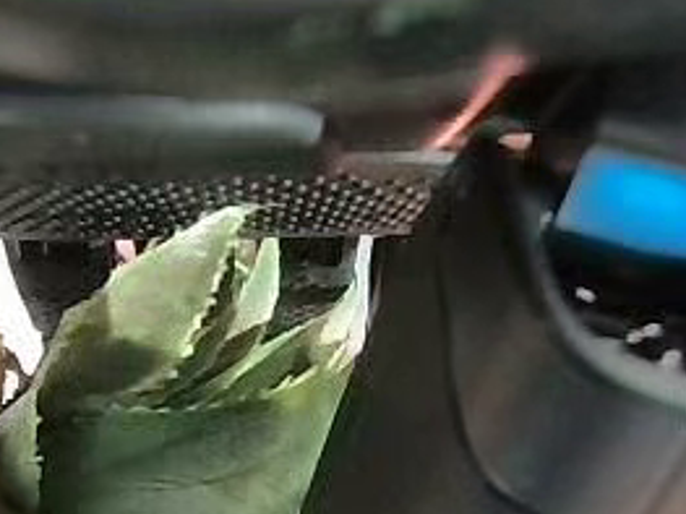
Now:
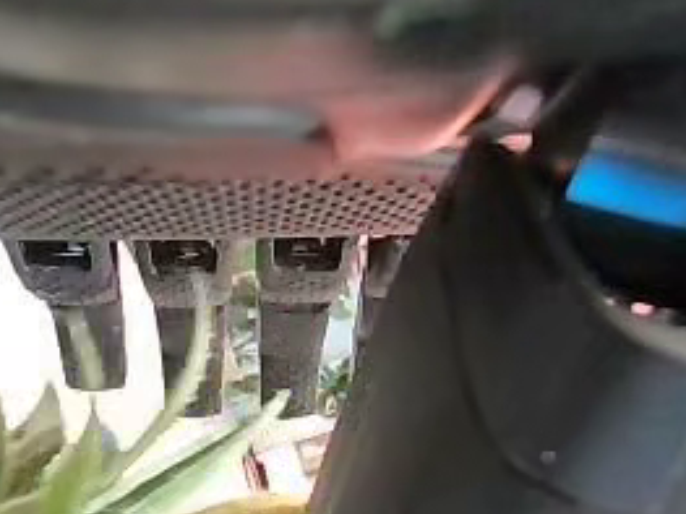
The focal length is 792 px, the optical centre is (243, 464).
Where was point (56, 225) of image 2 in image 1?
on the gripper
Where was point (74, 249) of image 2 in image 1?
on the gripper
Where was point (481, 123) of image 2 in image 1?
on the gripper
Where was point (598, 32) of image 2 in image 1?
on the gripper
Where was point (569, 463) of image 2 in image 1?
on the gripper
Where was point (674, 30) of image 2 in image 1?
on the gripper
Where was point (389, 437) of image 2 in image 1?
on the gripper
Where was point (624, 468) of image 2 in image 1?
on the gripper
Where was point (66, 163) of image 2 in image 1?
on the gripper
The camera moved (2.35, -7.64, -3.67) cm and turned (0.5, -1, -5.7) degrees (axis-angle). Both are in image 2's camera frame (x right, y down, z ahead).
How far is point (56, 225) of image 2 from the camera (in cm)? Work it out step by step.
Same point in image 1: it moves with the camera, so can't triangulate
Depth by eye: about 9.3 cm
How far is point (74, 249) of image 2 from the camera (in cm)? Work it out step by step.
Same point in image 1: it moves with the camera, so can't triangulate
Depth by eye: about 12.4 cm
